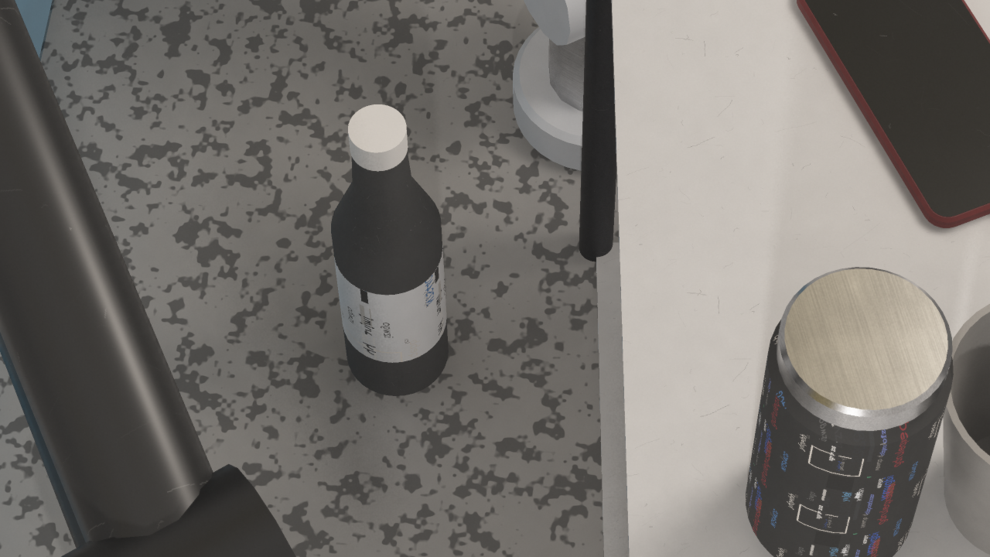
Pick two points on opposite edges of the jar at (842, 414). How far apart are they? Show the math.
True size: about 7.0 cm
Opposite edges: (760, 402), (938, 430)
Size in the image = sqrt((938 - 760)^2 + (430 - 402)^2) = 180 px
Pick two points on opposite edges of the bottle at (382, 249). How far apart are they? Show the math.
True size: about 5.9 cm
Opposite edges: (334, 253), (442, 246)
Size in the image = sqrt((442 - 334)^2 + (253 - 246)^2) = 108 px
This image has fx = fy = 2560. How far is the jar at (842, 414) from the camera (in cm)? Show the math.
Depth = focal length * true size / size in the image = 2560 * 7.0 / 180 = 99.6 cm
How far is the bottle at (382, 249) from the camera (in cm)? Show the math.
Depth = focal length * true size / size in the image = 2560 * 5.9 / 108 = 139.9 cm
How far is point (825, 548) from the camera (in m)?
1.055
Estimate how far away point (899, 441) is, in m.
0.976
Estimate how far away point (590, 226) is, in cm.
150.6
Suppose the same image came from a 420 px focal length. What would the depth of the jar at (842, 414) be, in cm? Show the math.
Depth = focal length * true size / size in the image = 420 * 7.0 / 180 = 16.3 cm
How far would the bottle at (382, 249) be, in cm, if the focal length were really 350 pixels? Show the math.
Depth = focal length * true size / size in the image = 350 * 5.9 / 108 = 19.1 cm
